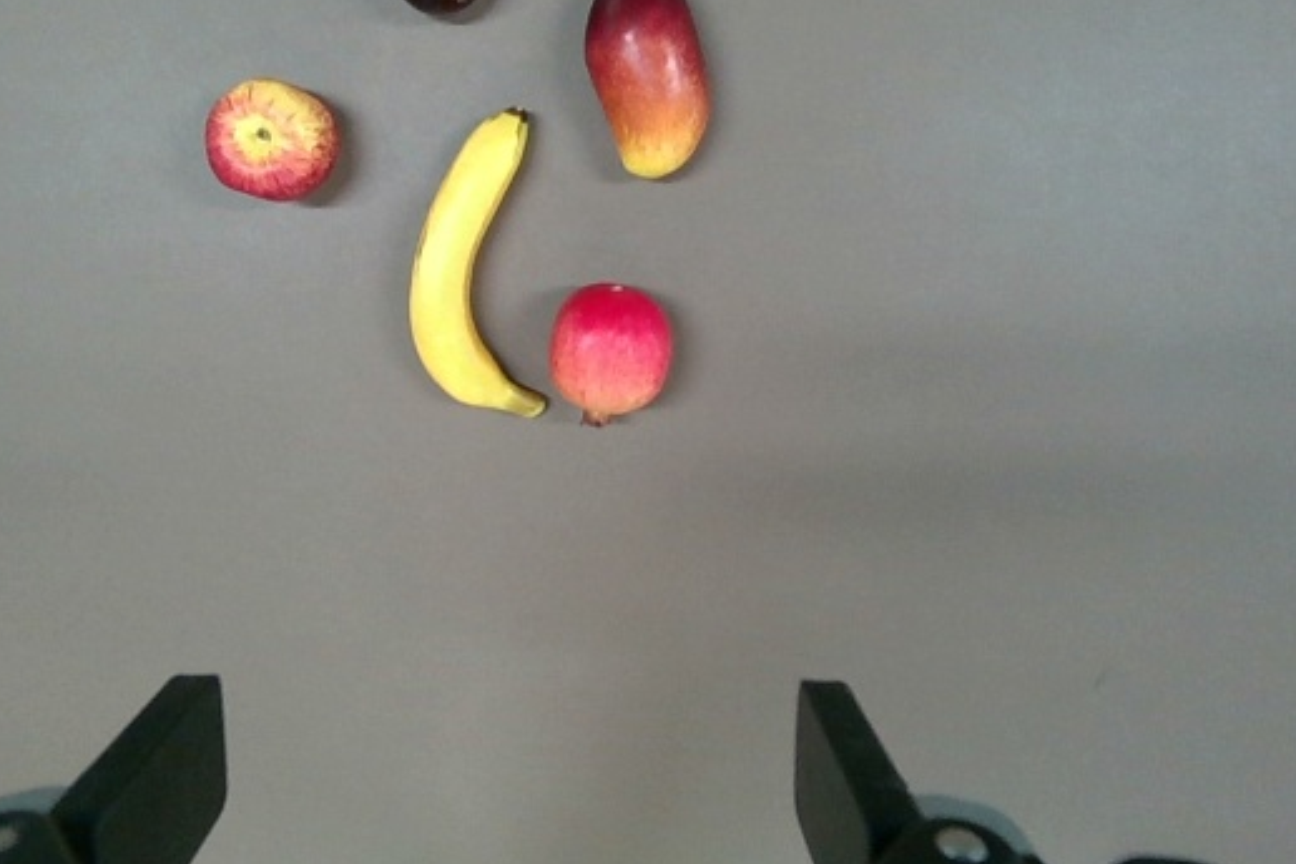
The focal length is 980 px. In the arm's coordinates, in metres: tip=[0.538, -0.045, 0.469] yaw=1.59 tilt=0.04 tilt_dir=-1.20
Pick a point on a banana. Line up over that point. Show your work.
Banana: at (458, 264)
Going straight down, the gripper lands at: (583, 394)
Gap right in the image ~ -0.075 m
Gap up in the image ~ 0.077 m
Image right, in the arm's axes = (cos(yaw), sin(yaw)) = (cos(1.59), sin(1.59)) = (-0.019, 1.000)
Image up, in the arm's axes = (-sin(yaw), cos(yaw)) = (-1.000, -0.019)
Move = gap right * image right + gap up * image up = -0.075 * (-0.019, 1.000) + 0.077 * (-1.000, -0.019) = (-0.076, -0.076) m
Goal = tip + move = (0.538, -0.045) + (-0.076, -0.076) = (0.462, -0.121) m
Distance to move = sqrt((-0.076)**2 + (-0.076)**2) = 0.107 m
Lined up already (within 0.02 m)? 0.107 >= 0.02, so no
